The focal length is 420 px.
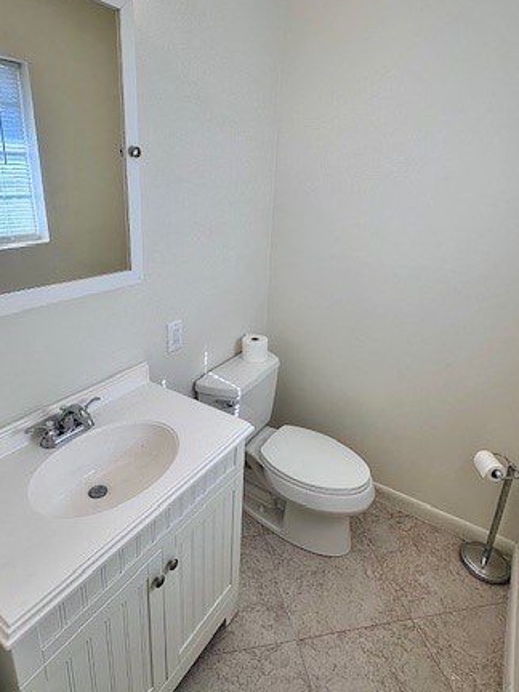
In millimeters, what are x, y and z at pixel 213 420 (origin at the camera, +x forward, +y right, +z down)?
(1268, -143, 216)

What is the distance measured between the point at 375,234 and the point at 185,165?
2.82 ft

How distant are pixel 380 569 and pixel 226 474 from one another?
100 cm

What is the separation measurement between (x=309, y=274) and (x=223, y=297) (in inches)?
18.1

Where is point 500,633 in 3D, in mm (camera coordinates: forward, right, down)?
(1648, 840, 1001)

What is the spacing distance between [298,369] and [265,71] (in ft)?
4.52

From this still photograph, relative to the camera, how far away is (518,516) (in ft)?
6.10

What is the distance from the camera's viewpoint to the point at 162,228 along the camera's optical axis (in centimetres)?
137

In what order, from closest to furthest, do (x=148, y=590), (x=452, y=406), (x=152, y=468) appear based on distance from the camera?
(x=148, y=590) → (x=152, y=468) → (x=452, y=406)

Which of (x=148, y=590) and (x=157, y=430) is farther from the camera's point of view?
(x=157, y=430)

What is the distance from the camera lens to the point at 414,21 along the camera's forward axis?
57.4 inches

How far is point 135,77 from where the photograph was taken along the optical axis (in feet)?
3.59

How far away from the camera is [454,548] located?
1.97 m

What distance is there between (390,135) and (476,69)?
0.33m

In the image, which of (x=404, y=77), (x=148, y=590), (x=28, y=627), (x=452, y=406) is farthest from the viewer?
(x=452, y=406)

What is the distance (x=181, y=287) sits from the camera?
5.05 feet

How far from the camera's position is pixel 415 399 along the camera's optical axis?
6.31ft

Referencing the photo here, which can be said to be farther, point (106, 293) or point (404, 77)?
point (404, 77)

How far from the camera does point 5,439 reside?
1.07 metres

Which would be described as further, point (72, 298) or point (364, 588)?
point (364, 588)

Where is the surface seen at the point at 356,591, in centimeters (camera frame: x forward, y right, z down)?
(173, 36, 93)

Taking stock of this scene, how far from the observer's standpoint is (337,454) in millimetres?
1849

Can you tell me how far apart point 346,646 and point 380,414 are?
899 millimetres
